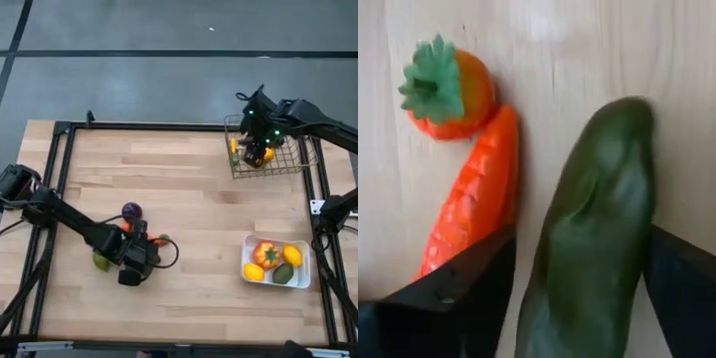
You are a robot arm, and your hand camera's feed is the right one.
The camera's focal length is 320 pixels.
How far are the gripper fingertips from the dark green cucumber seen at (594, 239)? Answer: 0.014 m
